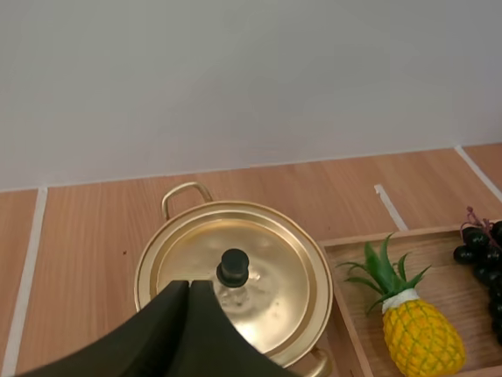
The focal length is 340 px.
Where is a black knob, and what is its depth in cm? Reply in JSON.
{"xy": [234, 268], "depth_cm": 27.3}
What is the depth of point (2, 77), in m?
0.32
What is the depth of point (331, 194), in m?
0.46
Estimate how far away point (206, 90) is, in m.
0.38
